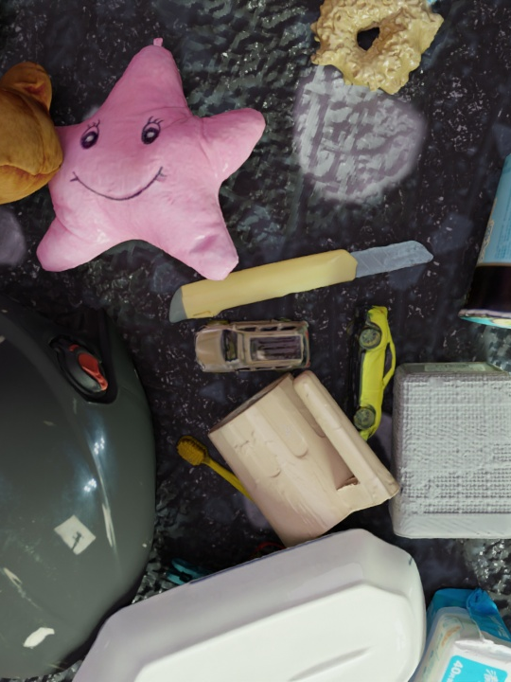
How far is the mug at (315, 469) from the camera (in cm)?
63.2
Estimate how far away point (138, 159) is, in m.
0.597
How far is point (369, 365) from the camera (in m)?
0.636
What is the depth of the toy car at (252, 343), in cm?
66.5
